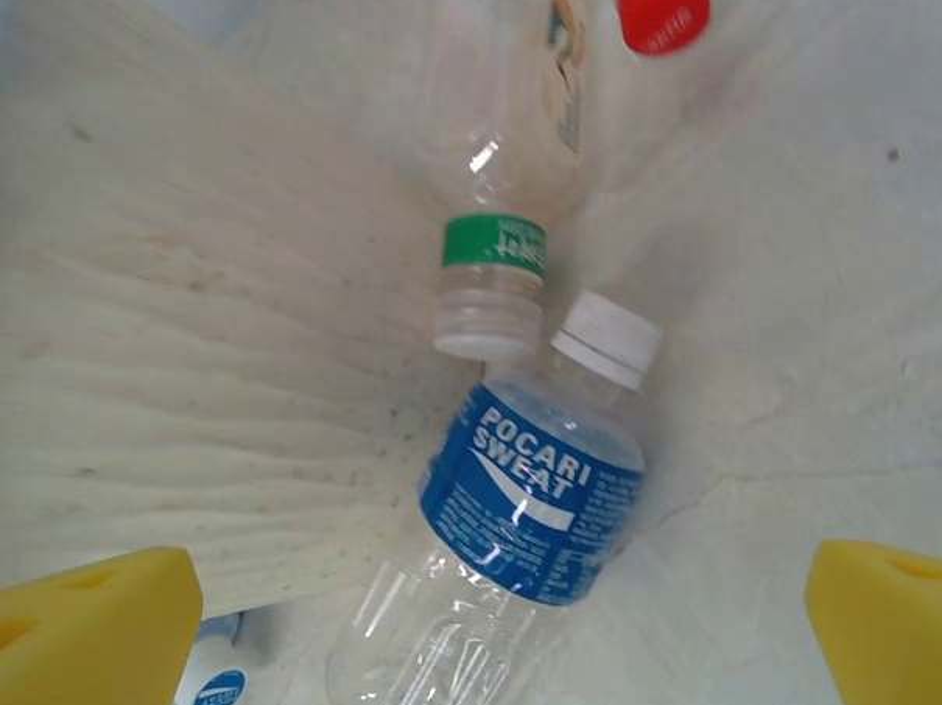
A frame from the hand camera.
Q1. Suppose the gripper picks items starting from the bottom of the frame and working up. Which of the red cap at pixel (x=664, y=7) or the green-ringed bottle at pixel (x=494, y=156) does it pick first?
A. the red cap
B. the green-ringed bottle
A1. B. the green-ringed bottle

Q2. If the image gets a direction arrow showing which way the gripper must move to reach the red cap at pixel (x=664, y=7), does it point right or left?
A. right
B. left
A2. A. right

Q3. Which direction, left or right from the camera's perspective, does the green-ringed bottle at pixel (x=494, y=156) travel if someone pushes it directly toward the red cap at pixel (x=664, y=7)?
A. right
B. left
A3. A. right

